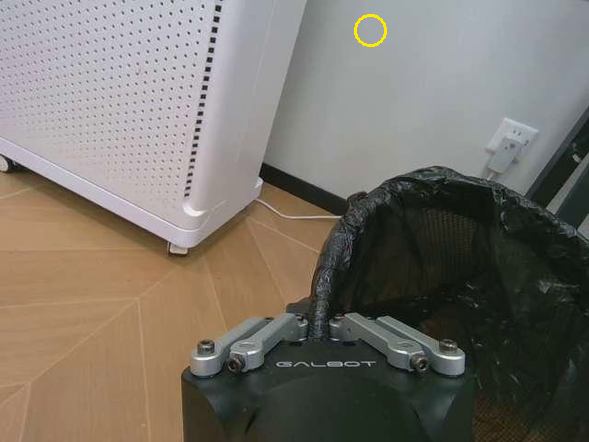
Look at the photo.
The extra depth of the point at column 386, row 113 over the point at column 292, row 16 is 297 mm.
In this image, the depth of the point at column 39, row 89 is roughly 679 mm.
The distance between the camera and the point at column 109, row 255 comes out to 721 mm.
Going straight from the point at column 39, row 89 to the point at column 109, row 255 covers 339 mm.
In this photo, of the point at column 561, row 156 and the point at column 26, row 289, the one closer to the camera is the point at column 26, row 289.
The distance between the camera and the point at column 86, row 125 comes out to 674 mm.
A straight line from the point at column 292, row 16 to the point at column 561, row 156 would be 618 mm long.
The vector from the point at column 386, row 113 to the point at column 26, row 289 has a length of 889 mm.
